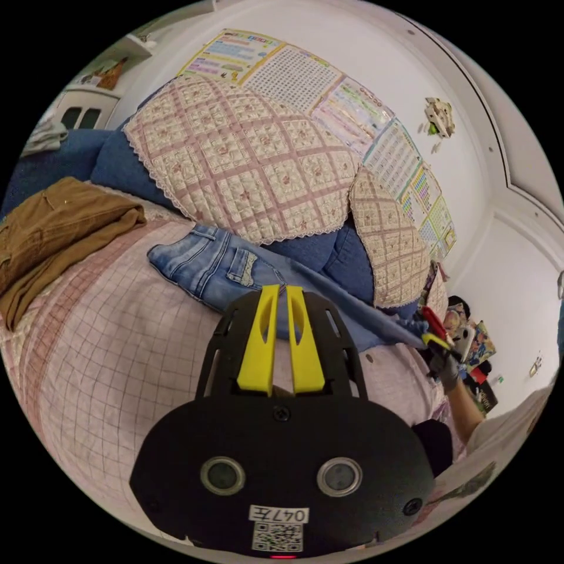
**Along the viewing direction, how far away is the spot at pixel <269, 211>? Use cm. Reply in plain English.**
The distance from the camera to the spot at pixel <269, 211> is 70.1 centimetres.

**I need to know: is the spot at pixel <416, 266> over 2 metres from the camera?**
nope

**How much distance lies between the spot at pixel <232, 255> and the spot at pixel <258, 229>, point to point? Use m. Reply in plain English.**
The Euclidean distance from the spot at pixel <232, 255> to the spot at pixel <258, 229> measures 0.254 metres.

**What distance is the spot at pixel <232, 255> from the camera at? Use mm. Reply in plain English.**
The depth of the spot at pixel <232, 255> is 527 millimetres.

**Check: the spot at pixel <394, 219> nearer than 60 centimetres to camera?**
nope

